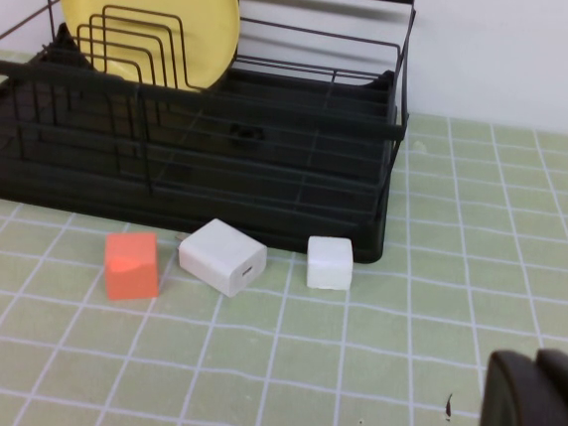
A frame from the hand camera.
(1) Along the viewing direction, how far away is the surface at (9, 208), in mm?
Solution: Its depth is about 517 millimetres.
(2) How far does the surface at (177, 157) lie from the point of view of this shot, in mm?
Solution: Estimated at 574 millimetres.
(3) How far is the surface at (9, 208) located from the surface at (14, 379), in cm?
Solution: Best guess: 17.9 centimetres.
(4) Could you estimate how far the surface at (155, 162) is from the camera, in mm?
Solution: It's about 563 millimetres away.
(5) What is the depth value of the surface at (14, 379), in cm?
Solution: 39.2 centimetres.
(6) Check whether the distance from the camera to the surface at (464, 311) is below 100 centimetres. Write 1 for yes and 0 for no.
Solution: 1
